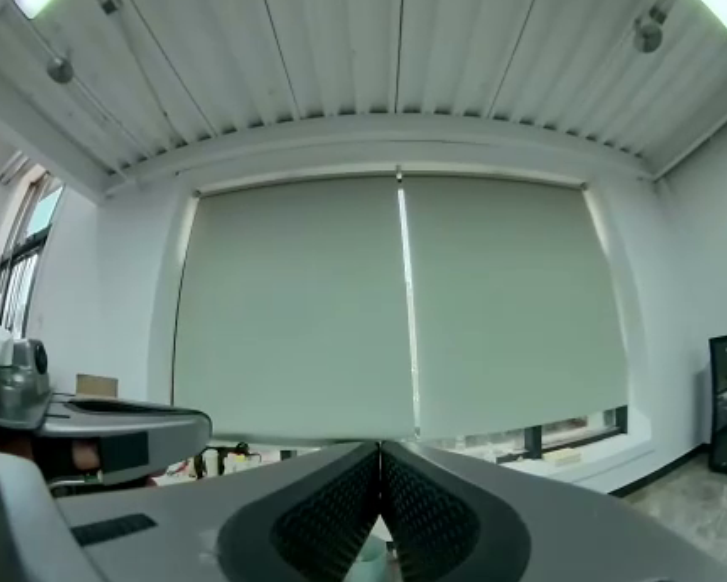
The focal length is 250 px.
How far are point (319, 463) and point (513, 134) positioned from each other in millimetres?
2385

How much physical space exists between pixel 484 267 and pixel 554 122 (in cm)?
145.0

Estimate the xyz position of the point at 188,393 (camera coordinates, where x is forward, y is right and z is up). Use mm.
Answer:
(1543, -1271, -708)

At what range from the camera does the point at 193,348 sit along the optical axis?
163.9cm

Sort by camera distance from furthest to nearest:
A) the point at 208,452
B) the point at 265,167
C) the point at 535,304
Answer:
the point at 265,167, the point at 535,304, the point at 208,452

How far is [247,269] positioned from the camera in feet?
5.83

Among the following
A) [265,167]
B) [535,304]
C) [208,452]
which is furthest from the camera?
[265,167]

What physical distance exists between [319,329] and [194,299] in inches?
40.44

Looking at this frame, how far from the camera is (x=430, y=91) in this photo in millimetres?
1564

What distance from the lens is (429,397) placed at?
1.43 meters

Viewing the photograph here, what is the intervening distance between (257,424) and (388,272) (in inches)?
51.85

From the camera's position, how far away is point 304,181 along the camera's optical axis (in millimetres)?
1965

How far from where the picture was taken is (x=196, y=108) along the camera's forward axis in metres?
1.55

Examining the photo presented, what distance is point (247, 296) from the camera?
1.71 m

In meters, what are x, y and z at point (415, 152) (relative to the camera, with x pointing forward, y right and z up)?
(1.814, 0.385, 1.059)

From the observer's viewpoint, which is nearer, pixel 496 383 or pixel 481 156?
pixel 496 383

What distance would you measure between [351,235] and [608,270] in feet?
6.96

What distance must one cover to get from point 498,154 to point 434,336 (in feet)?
5.04

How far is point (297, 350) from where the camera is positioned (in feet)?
5.15

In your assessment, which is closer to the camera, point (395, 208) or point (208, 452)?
point (208, 452)

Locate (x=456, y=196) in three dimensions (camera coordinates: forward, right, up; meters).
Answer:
(1.838, 0.699, 0.733)

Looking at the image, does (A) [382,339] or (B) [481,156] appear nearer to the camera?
(A) [382,339]

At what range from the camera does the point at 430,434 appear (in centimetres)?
136.5
